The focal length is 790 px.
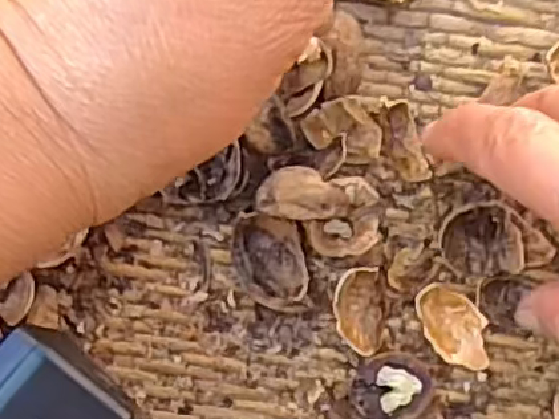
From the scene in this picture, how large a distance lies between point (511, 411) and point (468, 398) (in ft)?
0.057

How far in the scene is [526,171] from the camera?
0.211 meters

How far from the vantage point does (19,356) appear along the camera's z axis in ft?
0.480

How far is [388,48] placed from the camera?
30.6 cm

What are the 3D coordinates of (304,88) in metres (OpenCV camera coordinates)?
(0.009, -0.044, 0.290)

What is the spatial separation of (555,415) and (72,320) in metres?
0.179

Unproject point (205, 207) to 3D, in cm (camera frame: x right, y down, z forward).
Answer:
(-2.8, 0.0, 29.6)

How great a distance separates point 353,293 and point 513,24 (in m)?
0.120

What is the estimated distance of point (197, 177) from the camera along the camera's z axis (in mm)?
288

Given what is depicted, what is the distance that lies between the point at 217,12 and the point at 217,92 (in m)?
0.014

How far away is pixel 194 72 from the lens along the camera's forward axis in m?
0.142

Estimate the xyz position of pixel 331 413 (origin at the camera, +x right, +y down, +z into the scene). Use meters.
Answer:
(0.019, 0.075, 0.284)

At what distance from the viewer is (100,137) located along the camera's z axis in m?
0.143

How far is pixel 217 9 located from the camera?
14.2cm

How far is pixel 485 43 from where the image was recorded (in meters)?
0.304

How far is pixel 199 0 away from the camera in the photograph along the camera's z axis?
140 millimetres
